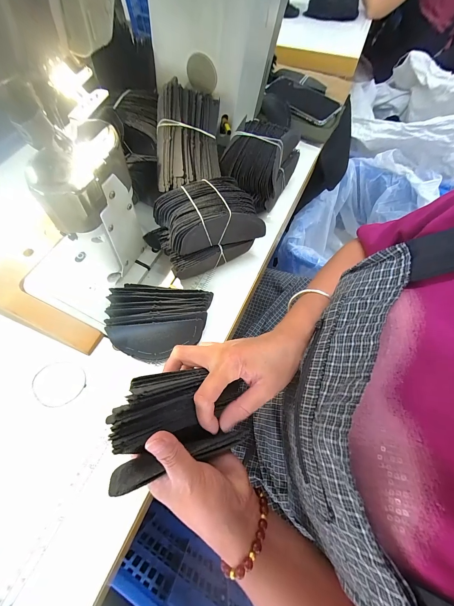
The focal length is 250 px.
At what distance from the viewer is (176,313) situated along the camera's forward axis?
328 millimetres

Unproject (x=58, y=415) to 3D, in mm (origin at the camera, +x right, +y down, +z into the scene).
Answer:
(-202, 135, 305)

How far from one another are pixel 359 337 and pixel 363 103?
1.08m

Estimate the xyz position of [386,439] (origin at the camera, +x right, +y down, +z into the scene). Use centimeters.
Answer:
(10.2, 8.7, 16.3)

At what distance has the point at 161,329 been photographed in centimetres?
32.7

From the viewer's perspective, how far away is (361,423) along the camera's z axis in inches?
6.94

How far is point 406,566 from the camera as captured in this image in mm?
135

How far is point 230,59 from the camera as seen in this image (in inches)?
15.31

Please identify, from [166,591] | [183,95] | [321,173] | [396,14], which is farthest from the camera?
[396,14]

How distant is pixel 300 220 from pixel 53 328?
1.928ft

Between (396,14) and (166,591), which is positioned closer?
(166,591)

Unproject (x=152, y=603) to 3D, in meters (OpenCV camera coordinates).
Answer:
(-0.111, 0.447, 0.377)

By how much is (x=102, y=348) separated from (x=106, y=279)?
0.312 ft

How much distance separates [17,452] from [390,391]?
38.9 cm

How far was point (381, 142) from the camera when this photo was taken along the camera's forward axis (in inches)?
29.21

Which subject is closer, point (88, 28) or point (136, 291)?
point (88, 28)

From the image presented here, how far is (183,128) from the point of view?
0.34 m

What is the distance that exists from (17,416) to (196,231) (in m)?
0.31

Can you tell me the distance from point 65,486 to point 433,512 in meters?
0.33

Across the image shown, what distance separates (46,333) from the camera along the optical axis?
341 millimetres

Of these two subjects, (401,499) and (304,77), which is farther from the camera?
(304,77)

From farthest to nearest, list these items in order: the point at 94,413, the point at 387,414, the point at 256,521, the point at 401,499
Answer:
1. the point at 94,413
2. the point at 256,521
3. the point at 387,414
4. the point at 401,499

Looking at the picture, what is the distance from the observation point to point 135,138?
0.37 meters
